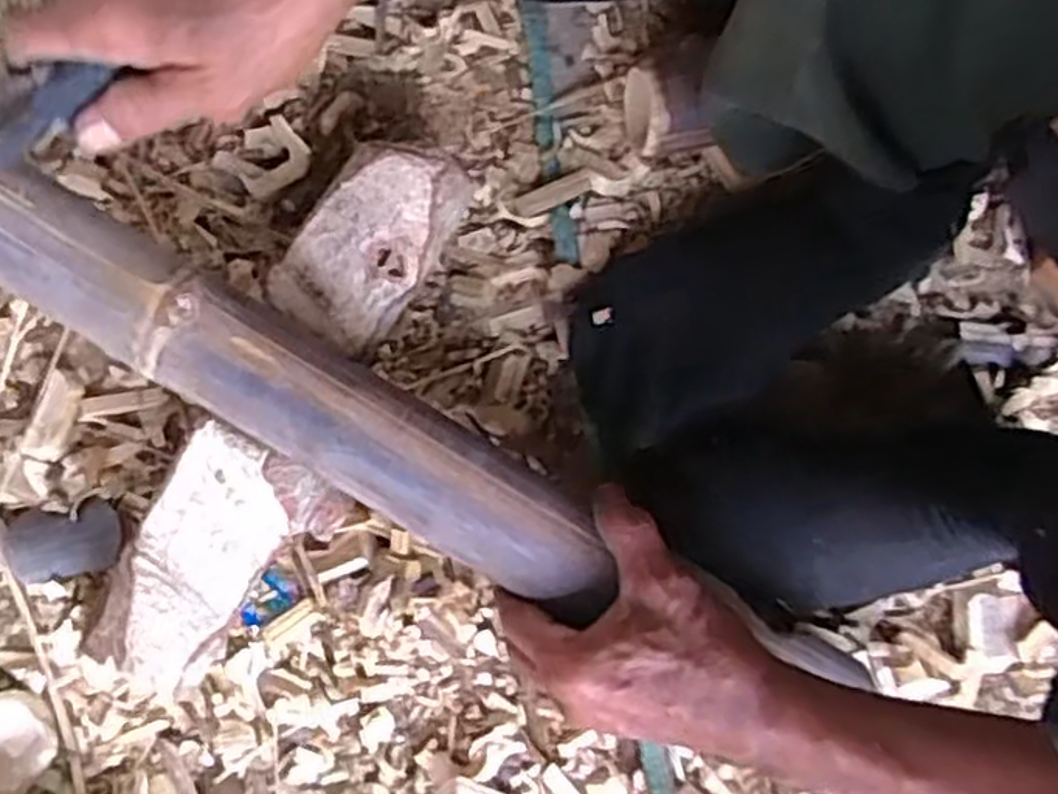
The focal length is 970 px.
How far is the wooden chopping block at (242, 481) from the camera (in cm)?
54.5
